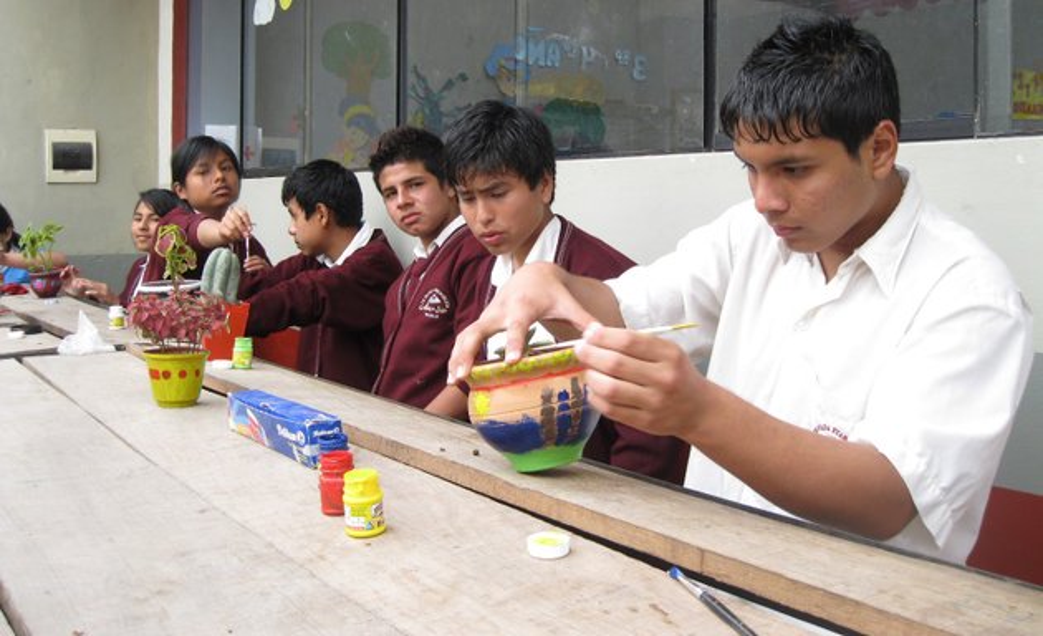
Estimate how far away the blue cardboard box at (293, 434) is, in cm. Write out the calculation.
Edges: (229, 394), (345, 436)
Real size ≈ 19.7 cm
Size in pixels = sqrt((345 - 229)^2 + (436 - 394)^2) = 123 px
Focal length ≈ 970 px
Distance = focal length * real size / size in pixels = 970 * 19.7 / 123 = 155.4 cm
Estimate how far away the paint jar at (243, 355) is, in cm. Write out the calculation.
Edges: (244, 336), (241, 369)
Real size ≈ 7.8 cm
Size in pixels = sqrt((244 - 241)^2 + (369 - 336)^2) = 33 px
Distance = focal length * real size / size in pixels = 970 * 7.8 / 33 = 229.3 cm
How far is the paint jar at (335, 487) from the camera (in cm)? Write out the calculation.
Edges: (336, 450), (336, 516)
Real size ≈ 8.4 cm
Size in pixels = 516 - 450 = 66 px
Distance = focal length * real size / size in pixels = 970 * 8.4 / 66 = 123.5 cm
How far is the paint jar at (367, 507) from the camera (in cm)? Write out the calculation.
Edges: (360, 467), (366, 538)
Real size ≈ 8.4 cm
Size in pixels = sqrt((366 - 360)^2 + (538 - 467)^2) = 71 px
Distance = focal length * real size / size in pixels = 970 * 8.4 / 71 = 114.8 cm
